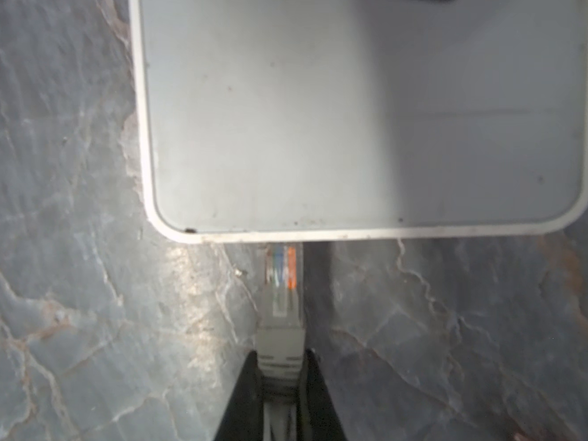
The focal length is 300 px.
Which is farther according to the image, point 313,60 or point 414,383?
point 414,383

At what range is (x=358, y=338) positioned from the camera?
100 millimetres

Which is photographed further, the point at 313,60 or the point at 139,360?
the point at 139,360

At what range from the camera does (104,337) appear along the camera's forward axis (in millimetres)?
102

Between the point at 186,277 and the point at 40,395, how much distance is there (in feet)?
0.226

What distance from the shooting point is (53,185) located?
0.308 feet

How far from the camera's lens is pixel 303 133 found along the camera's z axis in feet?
0.251

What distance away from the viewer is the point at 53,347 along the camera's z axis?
10.3 cm

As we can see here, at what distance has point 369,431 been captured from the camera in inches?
4.15

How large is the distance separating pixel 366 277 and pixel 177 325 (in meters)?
0.064

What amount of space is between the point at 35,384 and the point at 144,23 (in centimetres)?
12.0

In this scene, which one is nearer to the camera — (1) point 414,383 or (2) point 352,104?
(2) point 352,104

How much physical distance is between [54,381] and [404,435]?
0.121 metres

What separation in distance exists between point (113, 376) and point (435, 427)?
0.109 meters

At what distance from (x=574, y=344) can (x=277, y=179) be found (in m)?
0.103

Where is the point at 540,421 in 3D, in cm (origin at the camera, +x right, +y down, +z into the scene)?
(7.7, 5.9, 10.4)

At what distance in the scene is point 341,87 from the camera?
0.075 m

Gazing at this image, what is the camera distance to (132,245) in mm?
97

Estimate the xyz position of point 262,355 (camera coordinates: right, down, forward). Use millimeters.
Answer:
(-9, 34, 85)

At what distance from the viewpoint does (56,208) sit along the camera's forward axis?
3.74 inches

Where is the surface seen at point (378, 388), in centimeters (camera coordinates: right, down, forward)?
(2.7, 5.0, 10.3)
